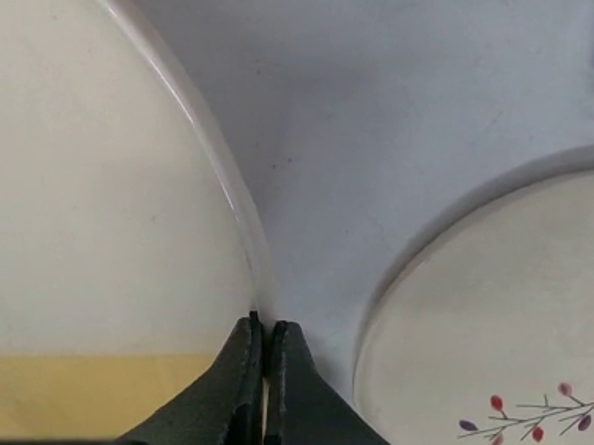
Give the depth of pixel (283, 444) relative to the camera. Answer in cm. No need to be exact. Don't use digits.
eight centimetres

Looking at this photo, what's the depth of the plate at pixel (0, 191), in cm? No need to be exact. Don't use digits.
fifteen centimetres

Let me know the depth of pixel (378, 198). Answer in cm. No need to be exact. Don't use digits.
twenty-six centimetres

